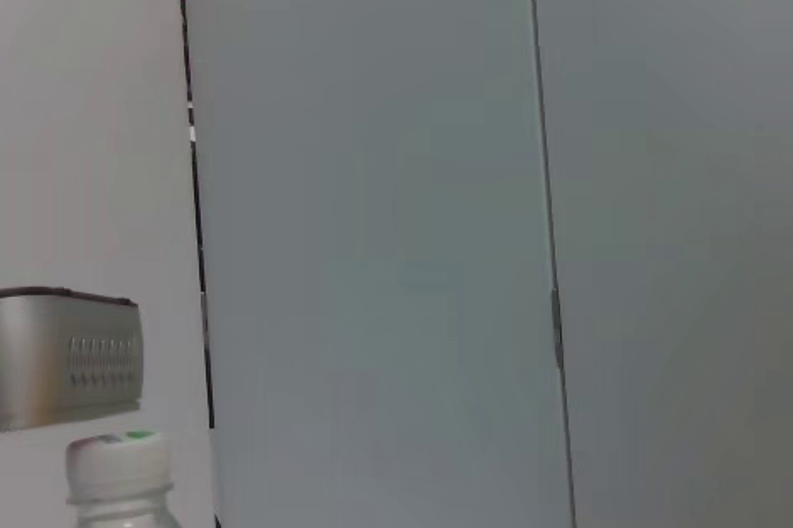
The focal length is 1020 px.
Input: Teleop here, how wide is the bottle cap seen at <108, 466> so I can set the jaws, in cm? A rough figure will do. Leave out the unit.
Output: 2
